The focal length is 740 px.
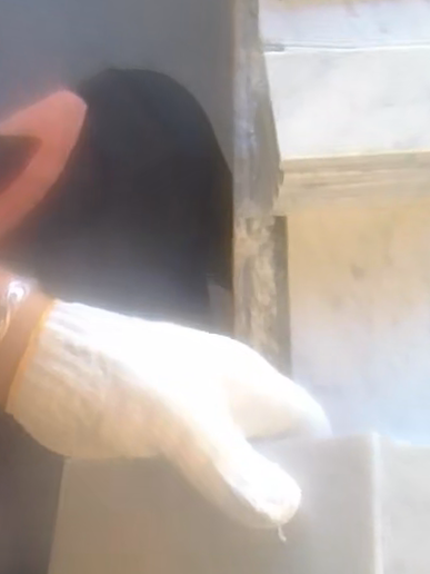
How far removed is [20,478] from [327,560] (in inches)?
11.22

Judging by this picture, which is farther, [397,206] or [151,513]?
[397,206]

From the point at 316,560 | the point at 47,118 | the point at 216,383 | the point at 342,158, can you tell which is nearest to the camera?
the point at 316,560

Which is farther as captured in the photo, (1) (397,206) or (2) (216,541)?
(1) (397,206)

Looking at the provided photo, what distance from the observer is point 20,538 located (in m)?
0.49

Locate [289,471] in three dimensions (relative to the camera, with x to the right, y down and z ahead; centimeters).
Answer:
(2.9, 7.2, 28.9)

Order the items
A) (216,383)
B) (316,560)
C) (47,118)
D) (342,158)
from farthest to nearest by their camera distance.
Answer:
(47,118), (342,158), (216,383), (316,560)

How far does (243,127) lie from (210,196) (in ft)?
0.20

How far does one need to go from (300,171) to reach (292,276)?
0.235 feet

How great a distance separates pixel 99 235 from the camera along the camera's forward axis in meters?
0.52

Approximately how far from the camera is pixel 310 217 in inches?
18.87

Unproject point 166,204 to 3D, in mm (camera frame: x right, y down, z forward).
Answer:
(-33, -57, 509)

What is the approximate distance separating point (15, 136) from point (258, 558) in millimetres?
309

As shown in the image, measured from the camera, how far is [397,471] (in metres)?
0.36

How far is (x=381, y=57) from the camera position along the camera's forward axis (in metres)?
0.45

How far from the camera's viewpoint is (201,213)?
0.51 metres

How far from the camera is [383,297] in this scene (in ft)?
1.53

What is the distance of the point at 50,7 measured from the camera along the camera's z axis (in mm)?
1686

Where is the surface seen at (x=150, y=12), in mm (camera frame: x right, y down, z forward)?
(-137, -586, 1583)

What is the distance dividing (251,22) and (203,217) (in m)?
0.17

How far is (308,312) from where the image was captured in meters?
0.47

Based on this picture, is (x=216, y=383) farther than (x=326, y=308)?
No

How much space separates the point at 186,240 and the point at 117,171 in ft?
0.22
